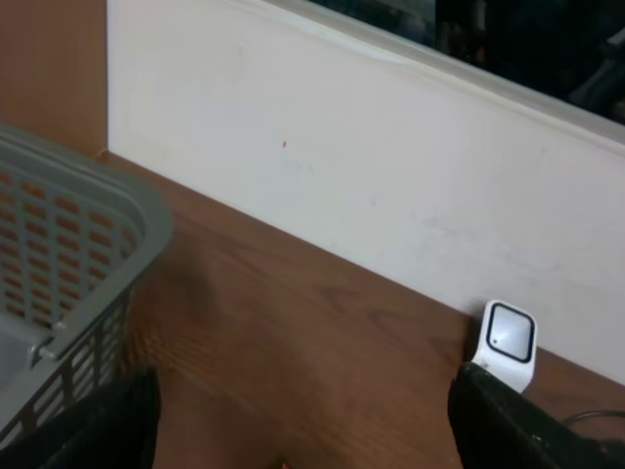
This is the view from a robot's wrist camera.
Does the gap between the lens and the spot at (601, 416) exceed 90 centimetres?
A) No B) Yes
A
how far away is the spot at (498, 174) from the camera in this shot
A) 63.9 centimetres B) 30.6 centimetres C) 133.4 centimetres D) 278.5 centimetres
A
Depth estimate for the spot at (473, 98), please.
A) 126.7 centimetres B) 59.5 centimetres C) 28.0 centimetres
B
At what distance from the camera does the spot at (574, 146) appear?
A) 38.9 centimetres B) 58.7 centimetres
B
how far is the spot at (399, 312) from the spot at (601, 416) in real life
A) 35.3 centimetres B) 52.1 centimetres C) 16.2 centimetres D) 23.9 centimetres
A
Which one's nearer, the spot at (389, 443) or the spot at (399, 312)?
A) the spot at (399, 312) B) the spot at (389, 443)
B
In this picture, how far from the camera is the spot at (294, 78)?
A) 65.9 centimetres B) 117.6 centimetres C) 209.9 centimetres D) 36.9 centimetres
A
